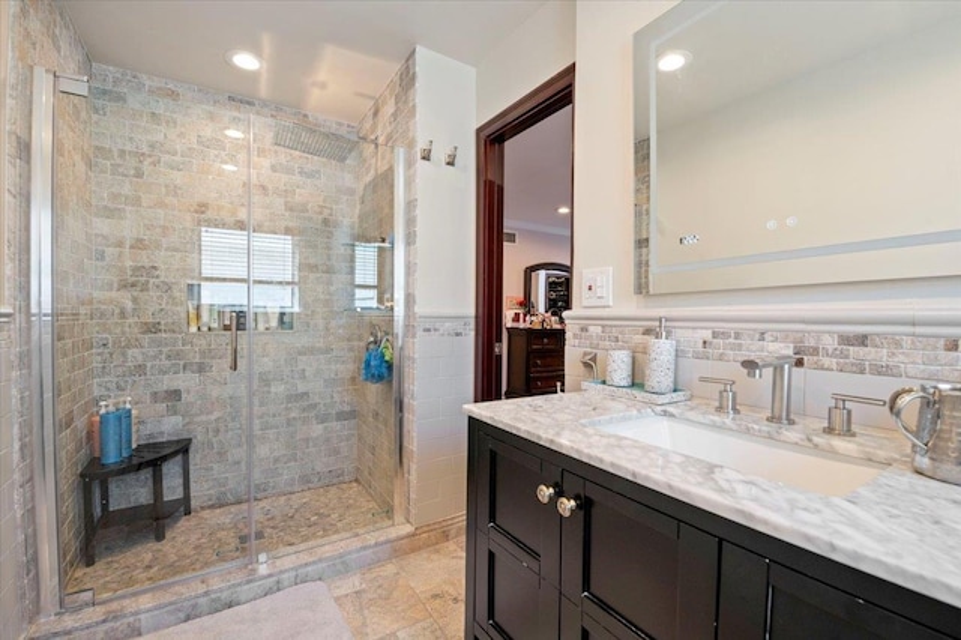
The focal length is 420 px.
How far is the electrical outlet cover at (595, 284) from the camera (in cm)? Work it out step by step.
Endpoints: (597, 267), (597, 307)
True span ≈ 14.7 cm
Span in the image = 307 - 267 = 40 px
Depth = focal length · true span / span in the image = 420 · 14.7 / 40 = 154.3 cm
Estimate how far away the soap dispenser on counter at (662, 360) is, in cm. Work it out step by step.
Endpoints: (662, 316), (658, 394)
True span ≈ 22.8 cm
Span in the image = √((662 - 658)² + (394 - 316)²) = 78 px
Depth = focal length · true span / span in the image = 420 · 22.8 / 78 = 122.8 cm
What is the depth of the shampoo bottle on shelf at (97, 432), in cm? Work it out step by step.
Endpoints: (99, 401), (93, 457)
True span ≈ 27.5 cm
Span in the image = √((99 - 93)² + (457 - 401)²) = 56 px
Depth = focal length · true span / span in the image = 420 · 27.5 / 56 = 206.2 cm
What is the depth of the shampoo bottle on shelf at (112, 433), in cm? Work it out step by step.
Endpoints: (110, 409), (110, 464)
True span ≈ 27.2 cm
Span in the image = 464 - 409 = 55 px
Depth = focal length · true span / span in the image = 420 · 27.2 / 55 = 207.7 cm
